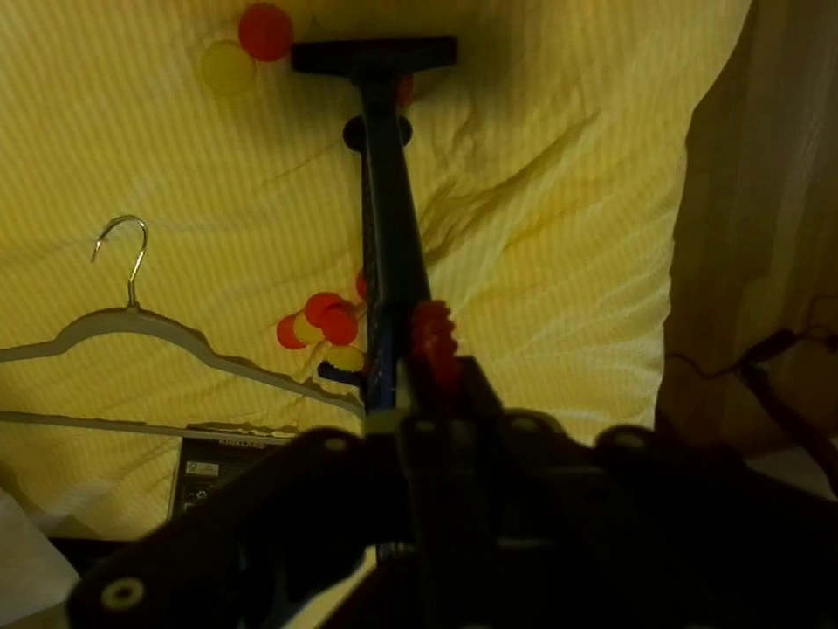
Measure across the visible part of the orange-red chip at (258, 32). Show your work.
Physical size ≈ 3.1 cm
Endpoints: (238, 32), (292, 32)
Apparent size = 292 - 238 = 54 px
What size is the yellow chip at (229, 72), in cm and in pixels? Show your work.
Physical size ≈ 3.1 cm
Endpoints: (207, 49), (245, 89)
Apparent size = √((245 - 207)² + (89 - 49)²) = 55 px
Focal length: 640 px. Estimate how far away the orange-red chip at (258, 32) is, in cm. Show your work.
Distance from the camera = focal length · physical size / apparent size = 640 · 3.1 / 54 = 36.7 cm
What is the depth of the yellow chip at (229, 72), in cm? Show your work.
Distance from the camera = focal length · physical size / apparent size = 640 · 3.1 / 55 = 36.1 cm
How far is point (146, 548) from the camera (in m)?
0.09
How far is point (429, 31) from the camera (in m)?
0.38
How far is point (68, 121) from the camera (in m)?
0.40
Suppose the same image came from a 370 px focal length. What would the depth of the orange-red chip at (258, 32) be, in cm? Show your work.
Distance from the camera = focal length · physical size / apparent size = 370 · 3.1 / 54 = 21.2 cm
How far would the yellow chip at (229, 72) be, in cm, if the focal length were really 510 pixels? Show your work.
Distance from the camera = focal length · physical size / apparent size = 510 · 3.1 / 55 = 28.7 cm
